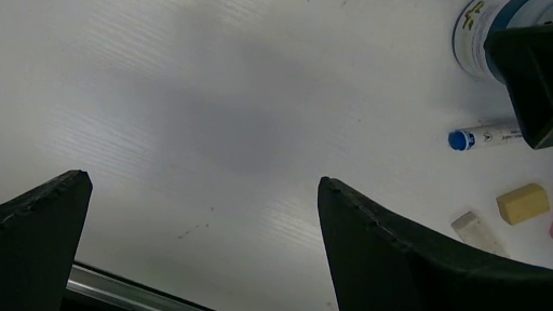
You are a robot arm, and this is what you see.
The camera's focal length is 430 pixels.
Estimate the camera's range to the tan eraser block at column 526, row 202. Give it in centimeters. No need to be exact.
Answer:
Close to 33 centimeters.
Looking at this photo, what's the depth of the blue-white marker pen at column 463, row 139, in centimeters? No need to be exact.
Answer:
It's 31 centimeters away.
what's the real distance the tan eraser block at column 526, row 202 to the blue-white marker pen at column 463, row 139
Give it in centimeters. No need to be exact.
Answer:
Somewhere around 8 centimeters.
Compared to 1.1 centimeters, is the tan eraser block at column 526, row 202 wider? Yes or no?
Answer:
yes
